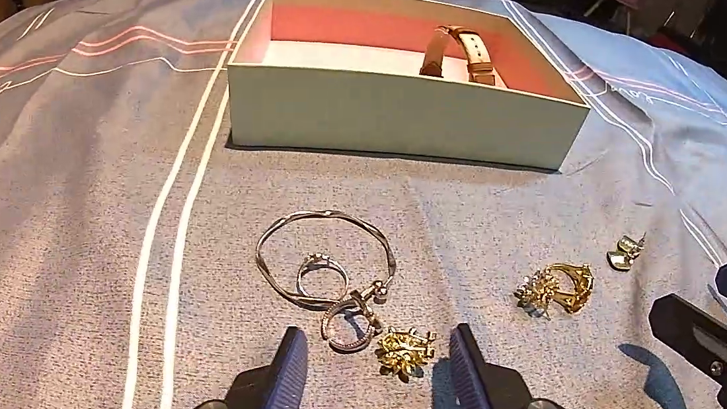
(1) Tell me how wide the gold flower earring @ x=404, y=353 is. (Unit: cm)
Solution: ~2.0 centimetres
(2) Is the gold flower earring @ x=404, y=353 nearer the camera than the pale green box @ x=408, y=115, or is it the reverse?
Solution: The gold flower earring
(3) What's the straight distance from the gold flower earring @ x=404, y=353 over to the pale green box @ x=408, y=115 (cm)?
Solution: ~12.1 centimetres
